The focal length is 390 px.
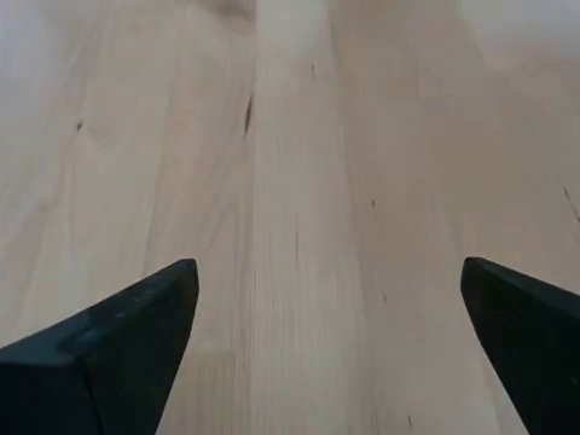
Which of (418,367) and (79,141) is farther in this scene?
(79,141)

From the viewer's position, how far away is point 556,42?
26.1cm

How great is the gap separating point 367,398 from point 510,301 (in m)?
0.085

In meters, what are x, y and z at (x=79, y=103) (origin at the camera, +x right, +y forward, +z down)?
(-0.114, 0.212, -0.062)

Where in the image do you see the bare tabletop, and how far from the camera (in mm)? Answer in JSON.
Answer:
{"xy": [302, 181], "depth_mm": 196}

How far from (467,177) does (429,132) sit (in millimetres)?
33

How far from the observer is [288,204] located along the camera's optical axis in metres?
0.189

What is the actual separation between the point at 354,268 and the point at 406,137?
8.4 cm

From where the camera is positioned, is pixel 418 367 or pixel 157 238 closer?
pixel 418 367

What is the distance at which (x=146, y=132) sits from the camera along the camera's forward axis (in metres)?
0.205

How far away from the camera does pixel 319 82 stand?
23.0 cm

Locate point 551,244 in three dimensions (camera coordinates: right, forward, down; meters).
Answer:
(0.126, 0.187, 0.013)

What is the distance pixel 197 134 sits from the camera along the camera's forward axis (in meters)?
0.206

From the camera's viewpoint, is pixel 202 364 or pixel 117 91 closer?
pixel 202 364

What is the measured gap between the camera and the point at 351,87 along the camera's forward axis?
230 millimetres

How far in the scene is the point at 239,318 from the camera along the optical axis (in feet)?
0.534

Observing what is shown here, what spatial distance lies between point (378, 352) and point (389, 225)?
2.33 inches

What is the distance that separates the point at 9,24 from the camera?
24.0cm
